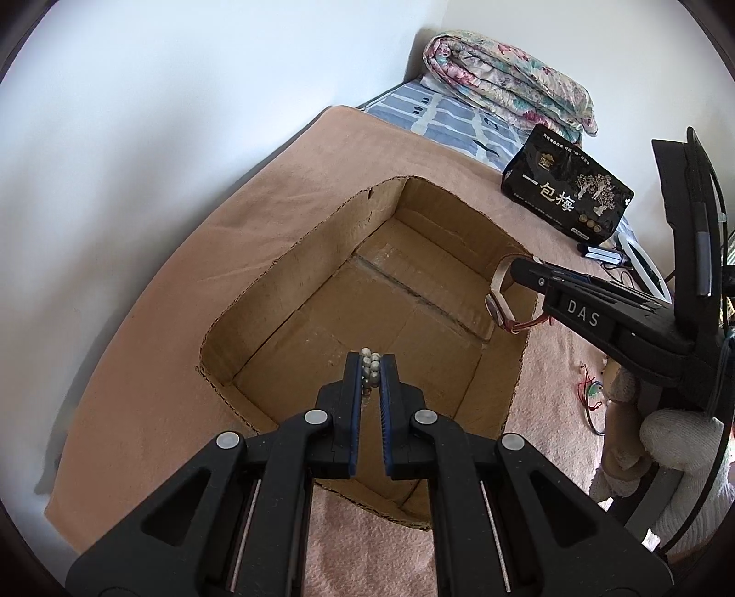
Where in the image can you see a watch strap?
(498, 301)

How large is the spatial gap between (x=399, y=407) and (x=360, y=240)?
20.3 cm

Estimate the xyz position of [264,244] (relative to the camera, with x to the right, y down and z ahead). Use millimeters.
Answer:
(-100, -44, 257)

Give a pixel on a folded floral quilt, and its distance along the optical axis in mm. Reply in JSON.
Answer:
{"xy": [509, 88], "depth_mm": 742}

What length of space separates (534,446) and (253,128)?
46.3 centimetres

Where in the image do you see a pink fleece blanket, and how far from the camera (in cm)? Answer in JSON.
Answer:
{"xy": [151, 321], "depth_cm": 18.5}

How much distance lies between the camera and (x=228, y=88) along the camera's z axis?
8.30 inches

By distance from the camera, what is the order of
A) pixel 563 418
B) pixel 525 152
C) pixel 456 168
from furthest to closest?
1. pixel 456 168
2. pixel 525 152
3. pixel 563 418

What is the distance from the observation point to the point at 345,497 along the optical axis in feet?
0.350

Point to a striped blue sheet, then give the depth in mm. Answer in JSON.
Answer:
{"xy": [459, 116], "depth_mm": 696}

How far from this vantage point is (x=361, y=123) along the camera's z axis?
17.16 inches

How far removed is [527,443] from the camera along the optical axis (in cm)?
6.1

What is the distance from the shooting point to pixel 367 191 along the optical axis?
235mm

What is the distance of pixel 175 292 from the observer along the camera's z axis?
20.5cm

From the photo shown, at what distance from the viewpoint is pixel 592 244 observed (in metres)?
0.386

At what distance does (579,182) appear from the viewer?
35.3 cm

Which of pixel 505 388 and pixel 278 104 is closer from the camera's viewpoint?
pixel 505 388

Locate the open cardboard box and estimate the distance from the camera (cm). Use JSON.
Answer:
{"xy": [258, 293], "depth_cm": 16.7}

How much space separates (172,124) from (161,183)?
0.056 m

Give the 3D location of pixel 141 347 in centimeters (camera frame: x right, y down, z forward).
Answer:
(-18.4, 4.7, 17.2)

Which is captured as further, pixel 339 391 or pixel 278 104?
pixel 278 104

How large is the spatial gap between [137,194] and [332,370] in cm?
22.4
